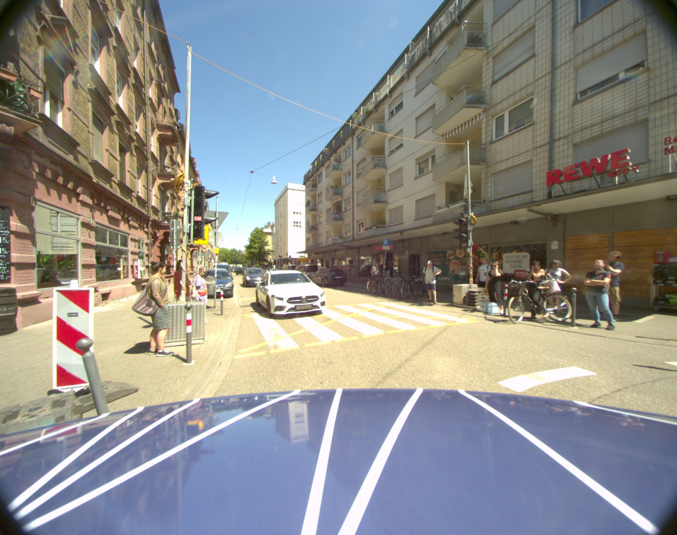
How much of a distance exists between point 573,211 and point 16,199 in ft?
52.7

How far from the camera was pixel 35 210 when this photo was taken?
20.3ft

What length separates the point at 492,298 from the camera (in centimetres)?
745

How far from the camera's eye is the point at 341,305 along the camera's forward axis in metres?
10.2

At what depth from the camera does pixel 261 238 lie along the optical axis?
69.0 m

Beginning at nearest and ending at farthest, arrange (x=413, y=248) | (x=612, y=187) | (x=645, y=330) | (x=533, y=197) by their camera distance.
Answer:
(x=645, y=330)
(x=612, y=187)
(x=533, y=197)
(x=413, y=248)

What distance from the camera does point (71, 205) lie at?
25.2ft

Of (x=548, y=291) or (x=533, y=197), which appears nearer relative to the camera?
(x=548, y=291)

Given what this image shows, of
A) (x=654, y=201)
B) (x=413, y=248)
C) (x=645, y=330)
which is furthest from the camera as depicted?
(x=413, y=248)

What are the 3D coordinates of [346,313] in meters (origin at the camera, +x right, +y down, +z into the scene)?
(0.25, 1.56, 8.62)

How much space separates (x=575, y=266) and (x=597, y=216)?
6.04 feet

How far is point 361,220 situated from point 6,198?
19639 millimetres

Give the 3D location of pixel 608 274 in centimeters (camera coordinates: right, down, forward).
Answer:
(608, 10, 537)

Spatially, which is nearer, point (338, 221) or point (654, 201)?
point (654, 201)

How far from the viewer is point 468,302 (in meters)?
8.29

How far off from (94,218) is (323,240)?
23.0 m

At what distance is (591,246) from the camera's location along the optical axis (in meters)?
8.43

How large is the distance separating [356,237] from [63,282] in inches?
747

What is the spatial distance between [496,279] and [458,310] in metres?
1.82

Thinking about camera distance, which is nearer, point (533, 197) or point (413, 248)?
point (533, 197)

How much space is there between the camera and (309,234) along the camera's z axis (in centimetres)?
3643

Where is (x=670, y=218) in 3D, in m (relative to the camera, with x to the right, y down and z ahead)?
(9.65, -1.51, 6.94)

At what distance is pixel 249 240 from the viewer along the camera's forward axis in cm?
6844
